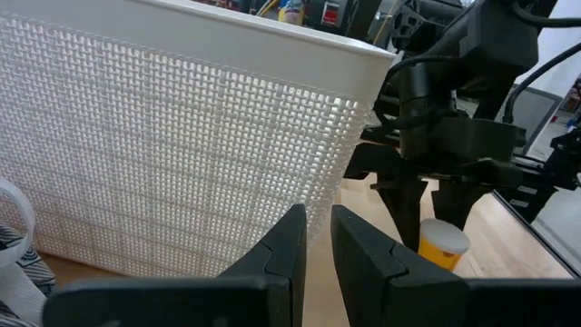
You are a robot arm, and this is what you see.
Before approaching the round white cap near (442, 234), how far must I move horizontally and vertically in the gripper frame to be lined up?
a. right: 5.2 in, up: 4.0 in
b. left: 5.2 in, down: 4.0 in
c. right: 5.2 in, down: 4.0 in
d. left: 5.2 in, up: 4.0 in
c.
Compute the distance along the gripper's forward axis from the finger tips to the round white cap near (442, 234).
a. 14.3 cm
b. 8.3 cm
a.
